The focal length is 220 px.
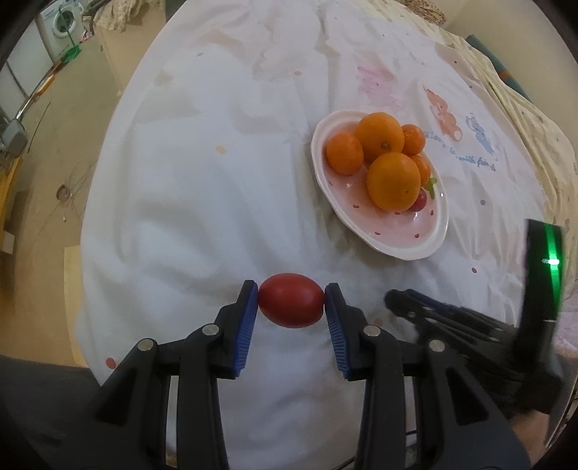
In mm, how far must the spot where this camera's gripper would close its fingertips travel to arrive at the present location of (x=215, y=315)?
65

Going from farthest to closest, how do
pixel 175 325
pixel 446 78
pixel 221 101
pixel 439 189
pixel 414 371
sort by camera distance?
pixel 446 78
pixel 439 189
pixel 221 101
pixel 175 325
pixel 414 371

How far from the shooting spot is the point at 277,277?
0.123m

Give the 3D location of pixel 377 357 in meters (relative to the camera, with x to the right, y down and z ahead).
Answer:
(0.030, 0.043, 0.063)

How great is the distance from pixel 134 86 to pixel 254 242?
266mm

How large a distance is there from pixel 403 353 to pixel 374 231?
16.5cm

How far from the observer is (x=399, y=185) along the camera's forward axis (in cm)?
19.5

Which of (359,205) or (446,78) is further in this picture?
(446,78)

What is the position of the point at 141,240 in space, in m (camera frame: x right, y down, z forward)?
(-0.118, 0.007, 0.148)

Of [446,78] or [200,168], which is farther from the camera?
[446,78]

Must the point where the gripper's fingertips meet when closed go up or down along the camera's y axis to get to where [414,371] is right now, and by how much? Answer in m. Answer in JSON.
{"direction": "down", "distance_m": 0.018}

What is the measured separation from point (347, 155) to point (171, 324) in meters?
0.216

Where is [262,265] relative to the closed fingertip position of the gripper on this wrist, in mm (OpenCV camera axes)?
(-22, -9, 42)

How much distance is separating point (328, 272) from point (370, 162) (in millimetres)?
137

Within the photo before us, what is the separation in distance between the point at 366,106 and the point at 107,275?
0.375 m

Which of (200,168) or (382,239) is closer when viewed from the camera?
(200,168)

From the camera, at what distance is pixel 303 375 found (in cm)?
15.7

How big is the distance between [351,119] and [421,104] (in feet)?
0.647

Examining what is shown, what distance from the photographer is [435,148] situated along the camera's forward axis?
274mm

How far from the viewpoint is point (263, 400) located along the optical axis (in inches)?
5.47

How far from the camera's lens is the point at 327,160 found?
221mm

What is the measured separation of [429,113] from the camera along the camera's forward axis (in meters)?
0.303

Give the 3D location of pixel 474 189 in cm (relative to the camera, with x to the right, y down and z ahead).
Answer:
(32.9, -7.6, 29.0)

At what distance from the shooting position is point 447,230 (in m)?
0.240

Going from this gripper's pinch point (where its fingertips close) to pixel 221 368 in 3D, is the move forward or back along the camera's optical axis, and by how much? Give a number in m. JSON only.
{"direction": "back", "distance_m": 0.066}

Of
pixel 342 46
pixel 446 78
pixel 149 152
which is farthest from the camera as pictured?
pixel 446 78

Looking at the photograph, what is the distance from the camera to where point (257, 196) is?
0.183 meters
